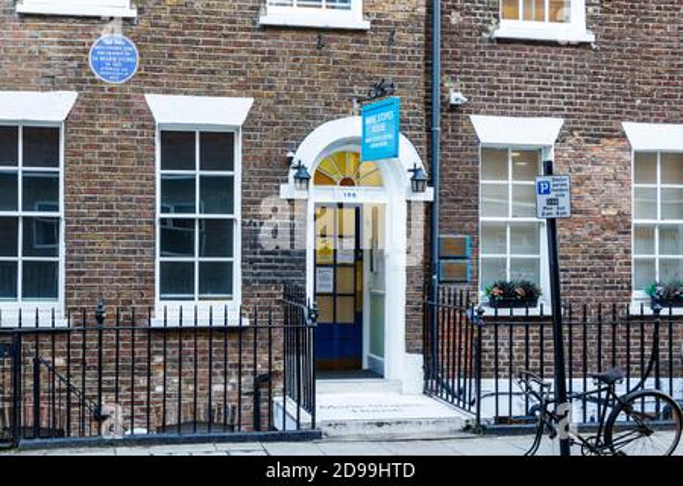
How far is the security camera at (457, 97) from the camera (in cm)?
1307.0
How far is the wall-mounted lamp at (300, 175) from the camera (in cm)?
1235.2
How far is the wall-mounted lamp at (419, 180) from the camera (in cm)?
1266.4
